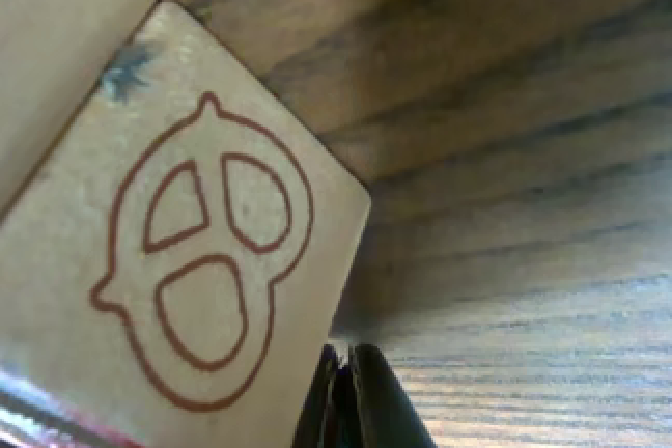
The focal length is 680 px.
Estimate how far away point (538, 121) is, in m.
0.055
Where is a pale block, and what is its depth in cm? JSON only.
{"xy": [144, 297], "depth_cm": 5.1}
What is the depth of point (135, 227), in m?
0.051
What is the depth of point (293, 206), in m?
0.063
